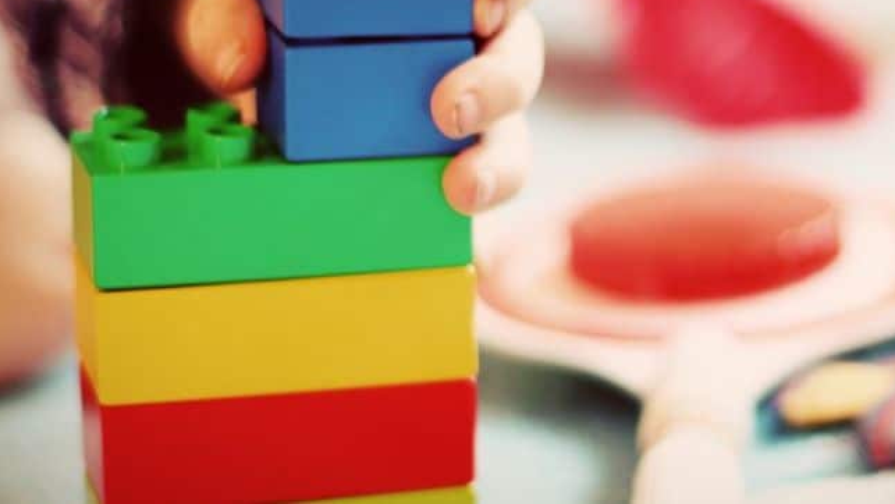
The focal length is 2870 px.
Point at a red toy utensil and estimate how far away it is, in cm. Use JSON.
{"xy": [714, 31], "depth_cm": 76.3}
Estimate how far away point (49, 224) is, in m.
0.59
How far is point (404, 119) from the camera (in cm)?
46.5
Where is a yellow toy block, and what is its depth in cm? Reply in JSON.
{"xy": [274, 334], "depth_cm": 46.6}
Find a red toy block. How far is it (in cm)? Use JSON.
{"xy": [280, 446], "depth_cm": 47.0}
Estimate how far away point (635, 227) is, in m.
0.57
